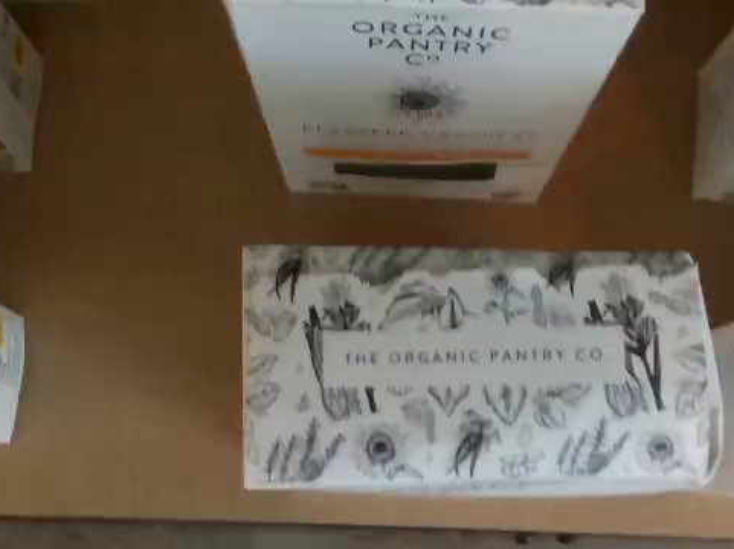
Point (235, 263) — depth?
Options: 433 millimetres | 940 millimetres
433 millimetres
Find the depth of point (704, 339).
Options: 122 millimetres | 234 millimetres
234 millimetres
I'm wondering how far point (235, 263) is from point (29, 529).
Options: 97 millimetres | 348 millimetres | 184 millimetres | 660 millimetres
184 millimetres
